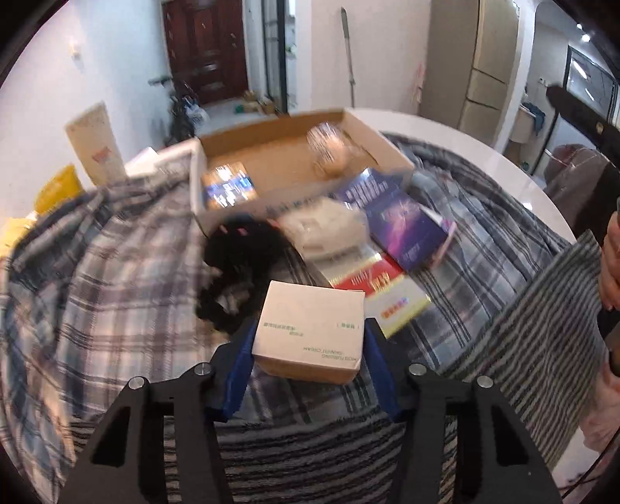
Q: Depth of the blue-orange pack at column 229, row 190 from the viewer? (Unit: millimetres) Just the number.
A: 235
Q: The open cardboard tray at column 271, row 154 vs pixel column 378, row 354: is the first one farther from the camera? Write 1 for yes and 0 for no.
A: 1
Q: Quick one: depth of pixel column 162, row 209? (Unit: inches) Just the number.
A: 9.9
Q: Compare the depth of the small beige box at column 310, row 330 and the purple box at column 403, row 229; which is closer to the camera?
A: small beige box
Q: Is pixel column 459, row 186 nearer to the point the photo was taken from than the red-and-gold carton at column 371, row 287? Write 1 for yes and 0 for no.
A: 0
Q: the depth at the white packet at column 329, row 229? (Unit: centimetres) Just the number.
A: 16.5
